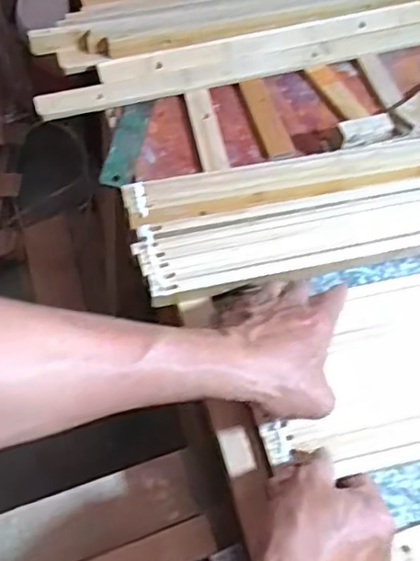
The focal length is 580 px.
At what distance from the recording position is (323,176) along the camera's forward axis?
1.919 feet

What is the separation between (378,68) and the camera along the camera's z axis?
0.695m

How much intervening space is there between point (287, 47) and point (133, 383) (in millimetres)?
504

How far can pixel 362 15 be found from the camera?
71.8cm

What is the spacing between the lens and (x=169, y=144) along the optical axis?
25.37 inches

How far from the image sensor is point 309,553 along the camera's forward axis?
0.375m

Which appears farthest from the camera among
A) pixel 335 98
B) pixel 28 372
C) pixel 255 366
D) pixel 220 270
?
pixel 335 98

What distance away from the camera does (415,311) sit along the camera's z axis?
554mm

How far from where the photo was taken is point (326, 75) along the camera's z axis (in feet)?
2.328

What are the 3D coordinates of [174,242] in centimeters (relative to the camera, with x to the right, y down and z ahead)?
(-3.3, -3.6, 53.4)

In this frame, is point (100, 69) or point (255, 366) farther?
point (100, 69)

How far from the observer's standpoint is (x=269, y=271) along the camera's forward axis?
1.769 ft

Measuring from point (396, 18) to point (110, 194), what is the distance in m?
0.815

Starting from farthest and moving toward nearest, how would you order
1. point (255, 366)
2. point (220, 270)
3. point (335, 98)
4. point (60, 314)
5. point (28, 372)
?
point (335, 98)
point (220, 270)
point (255, 366)
point (60, 314)
point (28, 372)

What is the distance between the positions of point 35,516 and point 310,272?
0.328 meters

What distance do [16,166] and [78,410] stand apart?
1.322m

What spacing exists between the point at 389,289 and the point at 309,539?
25.3 cm

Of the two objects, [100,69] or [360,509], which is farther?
[100,69]

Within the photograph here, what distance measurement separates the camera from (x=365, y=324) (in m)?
0.543

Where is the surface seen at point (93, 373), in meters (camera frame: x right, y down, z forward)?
(-0.067, 0.052, 0.343)

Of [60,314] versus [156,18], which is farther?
[156,18]

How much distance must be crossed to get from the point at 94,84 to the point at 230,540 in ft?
1.588

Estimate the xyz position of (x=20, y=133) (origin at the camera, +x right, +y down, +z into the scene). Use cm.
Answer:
(-48.1, -37.1, 141.5)
